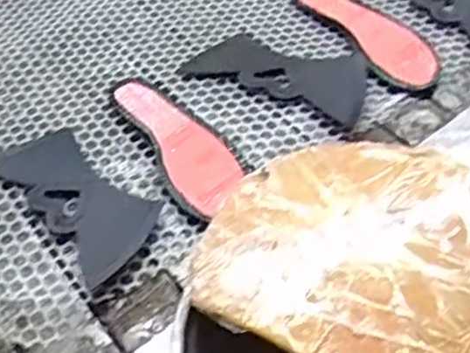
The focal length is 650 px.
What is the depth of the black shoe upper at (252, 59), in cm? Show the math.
Endpoints: (181, 65), (357, 120)
Real span ≈ 20.1 cm
Span in the image = sqrt((357 - 181)^2 + (120 - 65)^2) = 184 px
Distance from the camera = focal length * real span / span in the image = 650 * 20.1 / 184 = 71.0 cm
